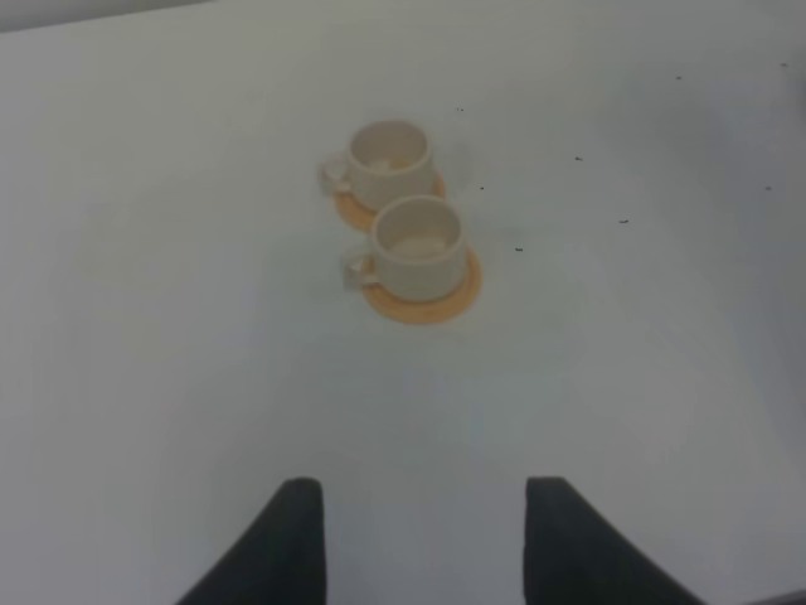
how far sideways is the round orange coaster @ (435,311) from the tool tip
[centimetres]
Right by 1.0 cm

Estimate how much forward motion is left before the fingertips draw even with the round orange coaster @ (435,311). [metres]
0.233 m

